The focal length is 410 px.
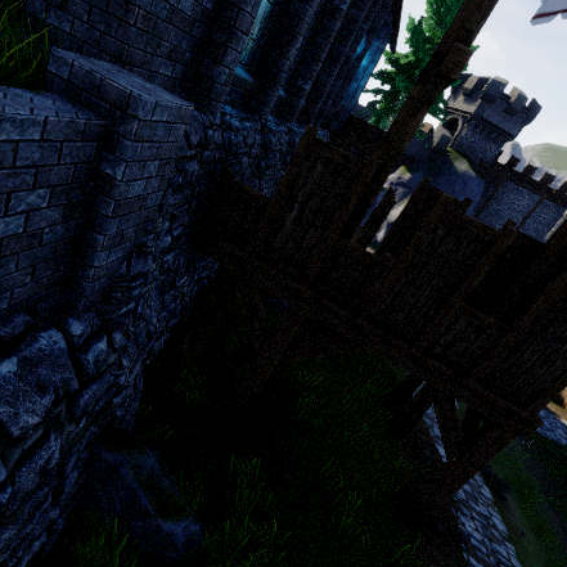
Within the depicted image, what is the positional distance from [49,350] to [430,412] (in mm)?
13570

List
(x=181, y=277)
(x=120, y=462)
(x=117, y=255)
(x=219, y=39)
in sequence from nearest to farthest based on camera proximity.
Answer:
(x=117, y=255) → (x=120, y=462) → (x=219, y=39) → (x=181, y=277)

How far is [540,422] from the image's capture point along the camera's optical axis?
6705mm

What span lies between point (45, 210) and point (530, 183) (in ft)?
179

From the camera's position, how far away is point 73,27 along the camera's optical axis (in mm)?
4524

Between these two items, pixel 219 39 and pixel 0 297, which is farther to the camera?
pixel 219 39

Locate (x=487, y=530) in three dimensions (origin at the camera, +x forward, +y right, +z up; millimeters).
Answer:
(9516, 4444, -5485)

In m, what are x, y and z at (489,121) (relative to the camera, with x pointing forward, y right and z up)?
(43.59, 19.81, 15.81)

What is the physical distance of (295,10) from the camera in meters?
8.29

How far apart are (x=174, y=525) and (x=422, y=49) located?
27287 millimetres

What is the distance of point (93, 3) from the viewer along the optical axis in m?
4.40

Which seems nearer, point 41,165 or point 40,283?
point 41,165

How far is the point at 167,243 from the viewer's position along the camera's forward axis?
5884 millimetres

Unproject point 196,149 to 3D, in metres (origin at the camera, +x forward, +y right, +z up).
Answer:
(5.95, -1.31, 1.94)

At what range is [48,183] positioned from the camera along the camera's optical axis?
306 cm

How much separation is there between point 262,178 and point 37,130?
8363 mm

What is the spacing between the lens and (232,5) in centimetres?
576

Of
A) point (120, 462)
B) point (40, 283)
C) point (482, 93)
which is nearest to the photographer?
point (40, 283)

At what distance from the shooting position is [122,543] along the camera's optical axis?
478cm

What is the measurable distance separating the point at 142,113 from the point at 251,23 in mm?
3645

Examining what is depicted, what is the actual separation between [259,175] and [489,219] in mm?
45906

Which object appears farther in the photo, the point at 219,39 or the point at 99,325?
the point at 219,39

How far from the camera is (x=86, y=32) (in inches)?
178
